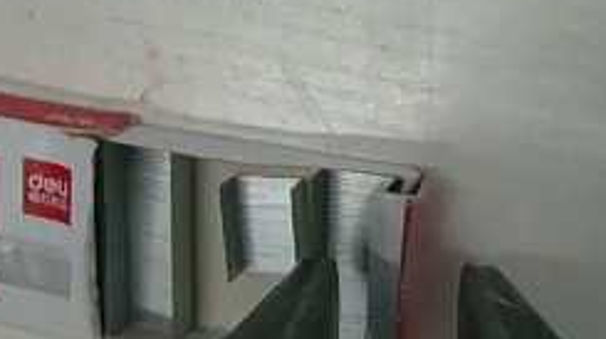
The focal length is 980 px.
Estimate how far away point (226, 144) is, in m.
0.158
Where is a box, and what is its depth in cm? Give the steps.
Position in the image: (77, 218)
Edge pixels: (67, 338), (117, 106)
Span in the image = √((117 − 67)² + (338 − 106)²) = 237 px
Real span ≈ 4.1 cm
Depth = focal length × real span ÷ span in the image = 980 × 4.1 ÷ 237 = 17.0 cm
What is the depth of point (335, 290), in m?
0.152
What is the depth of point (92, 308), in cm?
16.3
